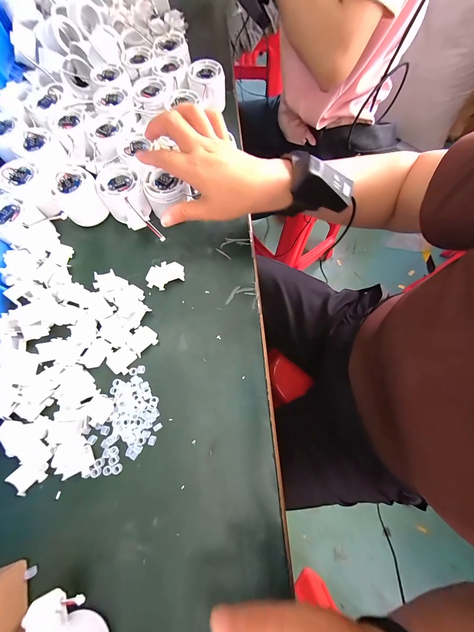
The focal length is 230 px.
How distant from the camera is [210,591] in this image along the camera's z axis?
209 mm

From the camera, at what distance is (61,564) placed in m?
0.222

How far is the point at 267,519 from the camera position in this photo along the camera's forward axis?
0.231 metres

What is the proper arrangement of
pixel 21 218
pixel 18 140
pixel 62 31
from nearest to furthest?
pixel 21 218 < pixel 18 140 < pixel 62 31

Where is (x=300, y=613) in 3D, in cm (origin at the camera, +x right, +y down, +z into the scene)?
(4.6, 21.4, 16.8)

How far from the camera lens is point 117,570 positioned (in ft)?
0.715

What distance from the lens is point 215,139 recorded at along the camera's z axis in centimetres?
25.5

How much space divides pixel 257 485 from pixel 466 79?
2.202 metres

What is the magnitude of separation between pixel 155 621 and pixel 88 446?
0.531 ft

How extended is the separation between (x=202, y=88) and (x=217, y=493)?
1.823 ft

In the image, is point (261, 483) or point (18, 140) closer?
point (261, 483)

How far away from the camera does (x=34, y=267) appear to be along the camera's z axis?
11.30 inches

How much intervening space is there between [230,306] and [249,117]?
0.706 m

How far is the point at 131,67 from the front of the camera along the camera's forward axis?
0.377 metres

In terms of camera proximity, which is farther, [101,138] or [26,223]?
[101,138]

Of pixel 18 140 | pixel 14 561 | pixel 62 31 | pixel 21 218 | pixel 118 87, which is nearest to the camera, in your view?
pixel 14 561

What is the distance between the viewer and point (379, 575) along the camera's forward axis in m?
0.784

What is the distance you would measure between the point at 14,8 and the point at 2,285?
1.687 ft

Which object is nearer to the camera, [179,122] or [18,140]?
[179,122]

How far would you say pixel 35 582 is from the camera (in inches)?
8.44

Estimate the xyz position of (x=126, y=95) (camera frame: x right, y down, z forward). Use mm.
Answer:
(-168, -333, 354)

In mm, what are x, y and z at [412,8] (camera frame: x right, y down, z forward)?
(304, -534, 405)

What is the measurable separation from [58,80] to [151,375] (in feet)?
1.692
